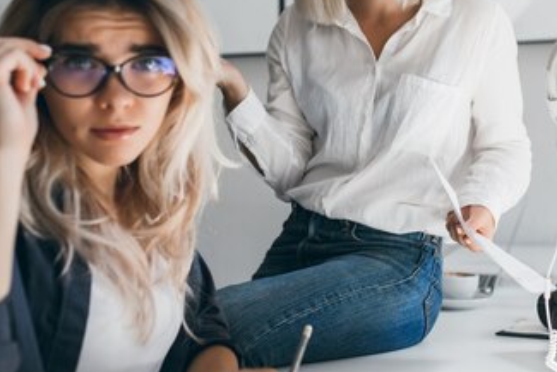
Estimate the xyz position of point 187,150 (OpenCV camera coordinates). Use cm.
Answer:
(-11, -4, 105)

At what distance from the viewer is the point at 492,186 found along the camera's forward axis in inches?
60.0

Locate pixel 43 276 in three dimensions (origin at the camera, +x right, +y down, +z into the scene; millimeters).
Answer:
(-239, 92, 926)

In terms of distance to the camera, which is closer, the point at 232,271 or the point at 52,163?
the point at 52,163

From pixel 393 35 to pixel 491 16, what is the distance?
183mm

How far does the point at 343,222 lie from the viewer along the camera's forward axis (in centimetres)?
156

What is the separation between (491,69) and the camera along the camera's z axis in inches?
64.4

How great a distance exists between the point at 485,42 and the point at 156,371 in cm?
91

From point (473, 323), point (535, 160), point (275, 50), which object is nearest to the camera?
point (473, 323)

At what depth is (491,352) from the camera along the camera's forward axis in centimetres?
122

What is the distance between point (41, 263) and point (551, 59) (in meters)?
0.66

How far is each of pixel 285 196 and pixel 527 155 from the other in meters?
0.45

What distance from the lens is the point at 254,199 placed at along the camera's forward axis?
10.4 ft

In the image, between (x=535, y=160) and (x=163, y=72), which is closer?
(x=163, y=72)

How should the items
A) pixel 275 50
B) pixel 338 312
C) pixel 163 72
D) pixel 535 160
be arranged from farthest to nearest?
pixel 535 160
pixel 275 50
pixel 338 312
pixel 163 72

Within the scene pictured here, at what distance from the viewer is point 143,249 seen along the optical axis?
3.40 ft

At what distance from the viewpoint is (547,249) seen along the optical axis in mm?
2548

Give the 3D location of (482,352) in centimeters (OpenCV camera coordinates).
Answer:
(27, 22, 122)

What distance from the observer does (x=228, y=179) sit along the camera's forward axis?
3199mm

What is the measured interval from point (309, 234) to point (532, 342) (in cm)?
45

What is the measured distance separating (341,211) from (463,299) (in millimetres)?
284

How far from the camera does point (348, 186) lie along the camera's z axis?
1568mm

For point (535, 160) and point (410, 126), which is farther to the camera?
point (535, 160)
